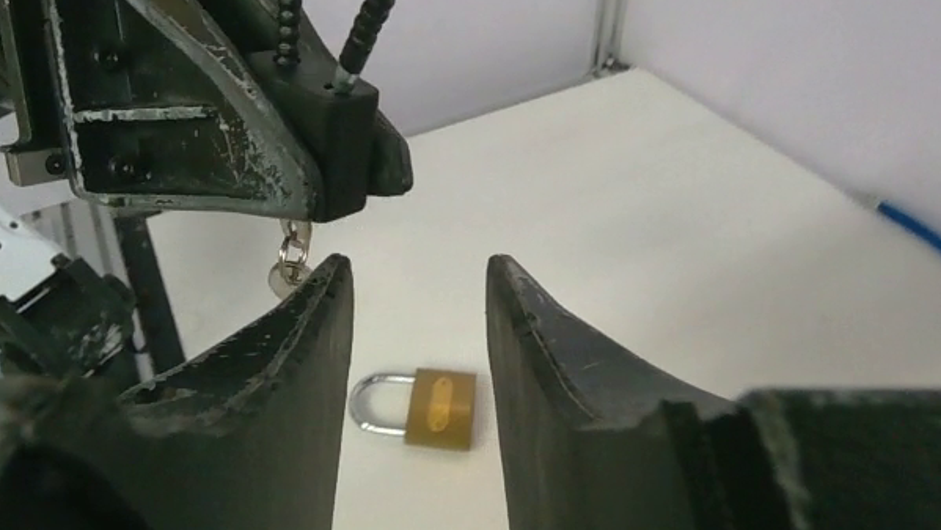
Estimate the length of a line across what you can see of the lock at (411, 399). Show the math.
Actual span ≈ 5.4 cm
Edge pixels: (409, 444), (413, 375)
Span in the image = √((413 - 409)² + (444 - 375)²) = 69 px
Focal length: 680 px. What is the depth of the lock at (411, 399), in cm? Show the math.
Distance from the camera = focal length · actual span / span in the image = 680 · 5.4 / 69 = 53.2 cm
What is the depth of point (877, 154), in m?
0.719
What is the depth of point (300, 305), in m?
0.111
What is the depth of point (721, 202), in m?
0.743
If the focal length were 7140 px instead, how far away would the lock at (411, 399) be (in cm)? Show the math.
Distance from the camera = focal length · actual span / span in the image = 7140 · 5.4 / 69 = 558.8 cm
